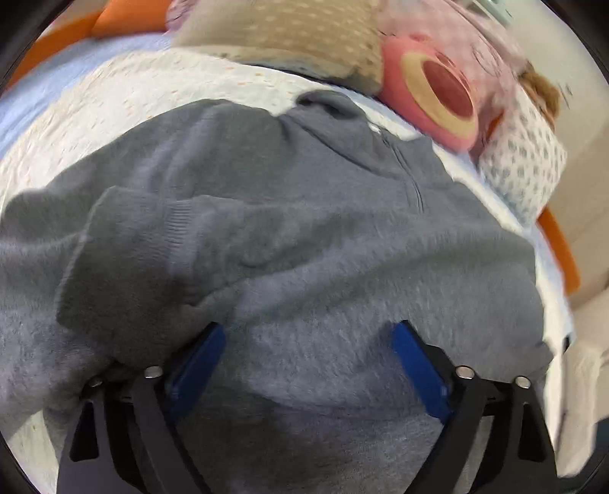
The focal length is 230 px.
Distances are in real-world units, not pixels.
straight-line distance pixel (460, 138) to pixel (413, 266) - 485 mm
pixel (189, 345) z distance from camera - 78 mm
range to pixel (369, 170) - 165 mm
